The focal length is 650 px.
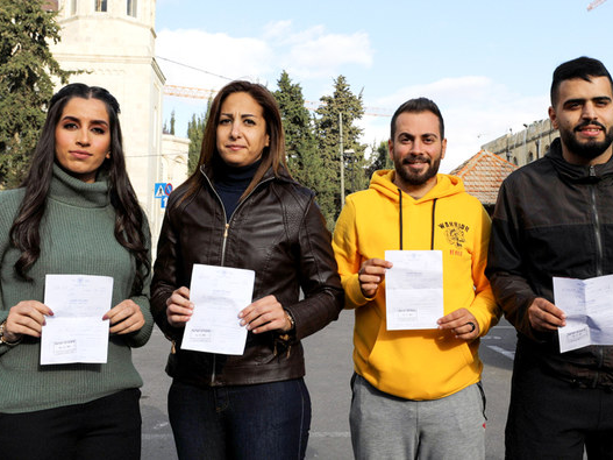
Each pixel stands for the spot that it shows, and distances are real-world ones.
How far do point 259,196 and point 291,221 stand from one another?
16cm

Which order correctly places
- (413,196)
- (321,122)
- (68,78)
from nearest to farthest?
1. (413,196)
2. (68,78)
3. (321,122)

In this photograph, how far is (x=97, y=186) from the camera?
2630 millimetres

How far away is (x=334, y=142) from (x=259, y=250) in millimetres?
43229

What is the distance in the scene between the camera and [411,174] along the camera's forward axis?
2928mm

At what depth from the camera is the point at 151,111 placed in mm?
38661

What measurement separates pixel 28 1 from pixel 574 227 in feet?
103

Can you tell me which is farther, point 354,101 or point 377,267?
point 354,101

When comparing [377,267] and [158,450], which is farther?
[158,450]

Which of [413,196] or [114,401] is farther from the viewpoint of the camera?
[413,196]

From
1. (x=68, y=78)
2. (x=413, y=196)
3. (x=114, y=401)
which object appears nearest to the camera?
(x=114, y=401)

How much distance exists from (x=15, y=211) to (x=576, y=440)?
2364 millimetres

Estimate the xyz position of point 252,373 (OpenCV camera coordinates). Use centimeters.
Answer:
(-20, 54, 249)

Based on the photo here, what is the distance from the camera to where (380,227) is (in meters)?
2.95

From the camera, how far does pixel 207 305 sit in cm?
242

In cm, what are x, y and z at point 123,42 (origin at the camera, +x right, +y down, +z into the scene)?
(-1072, -1100, 3853)

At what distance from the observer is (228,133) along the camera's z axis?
2.68 metres

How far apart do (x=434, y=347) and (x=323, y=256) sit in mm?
633

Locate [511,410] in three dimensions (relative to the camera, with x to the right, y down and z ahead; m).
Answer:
(0.88, 0.77, 2.78)

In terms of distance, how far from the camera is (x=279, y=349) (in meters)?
2.53

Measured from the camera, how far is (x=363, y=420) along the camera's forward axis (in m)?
2.81

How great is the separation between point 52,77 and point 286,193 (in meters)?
37.3

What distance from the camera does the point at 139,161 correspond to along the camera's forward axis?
123 ft
